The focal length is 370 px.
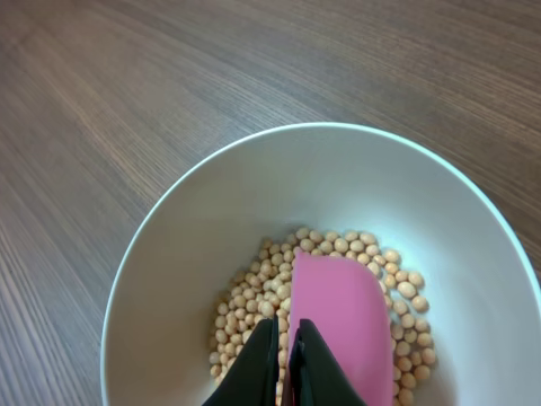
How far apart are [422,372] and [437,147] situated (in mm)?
149

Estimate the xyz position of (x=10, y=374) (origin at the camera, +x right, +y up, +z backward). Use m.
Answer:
(-0.207, -0.137, -0.298)

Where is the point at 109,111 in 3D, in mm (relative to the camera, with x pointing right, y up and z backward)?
(-163, 93, -378)

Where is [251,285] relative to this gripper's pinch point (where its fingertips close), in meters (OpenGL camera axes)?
(-0.014, -0.012, -0.112)

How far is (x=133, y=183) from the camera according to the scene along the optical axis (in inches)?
12.95

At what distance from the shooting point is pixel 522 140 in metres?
0.228

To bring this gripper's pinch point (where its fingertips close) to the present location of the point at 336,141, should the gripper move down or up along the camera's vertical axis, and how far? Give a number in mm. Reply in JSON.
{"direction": "up", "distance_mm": 62}

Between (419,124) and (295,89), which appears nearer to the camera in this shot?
(419,124)

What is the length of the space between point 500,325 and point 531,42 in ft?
0.741

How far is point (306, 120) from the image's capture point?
0.291m

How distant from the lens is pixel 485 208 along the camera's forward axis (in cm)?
12.4

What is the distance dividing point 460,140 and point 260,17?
0.739ft

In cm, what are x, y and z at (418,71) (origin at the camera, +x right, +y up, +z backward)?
(11.4, 10.0, -27.3)

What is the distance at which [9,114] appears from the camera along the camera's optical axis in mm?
437

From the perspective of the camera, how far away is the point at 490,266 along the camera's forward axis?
0.424 ft

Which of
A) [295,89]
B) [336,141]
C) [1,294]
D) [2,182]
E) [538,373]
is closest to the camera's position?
[538,373]

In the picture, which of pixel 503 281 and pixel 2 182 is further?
pixel 2 182

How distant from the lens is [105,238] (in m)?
0.317

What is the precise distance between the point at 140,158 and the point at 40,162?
12.8 cm

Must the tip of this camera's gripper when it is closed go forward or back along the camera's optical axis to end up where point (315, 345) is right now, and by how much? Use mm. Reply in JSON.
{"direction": "back", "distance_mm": 19}

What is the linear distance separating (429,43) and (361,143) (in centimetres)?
17.9

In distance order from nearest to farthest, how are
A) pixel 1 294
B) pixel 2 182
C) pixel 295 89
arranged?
pixel 295 89 → pixel 1 294 → pixel 2 182

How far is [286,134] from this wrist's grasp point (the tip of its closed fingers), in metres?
0.098

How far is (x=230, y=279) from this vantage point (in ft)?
0.703

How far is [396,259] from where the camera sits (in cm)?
18.5

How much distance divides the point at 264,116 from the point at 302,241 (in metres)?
0.140

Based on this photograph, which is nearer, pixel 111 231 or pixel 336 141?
pixel 336 141
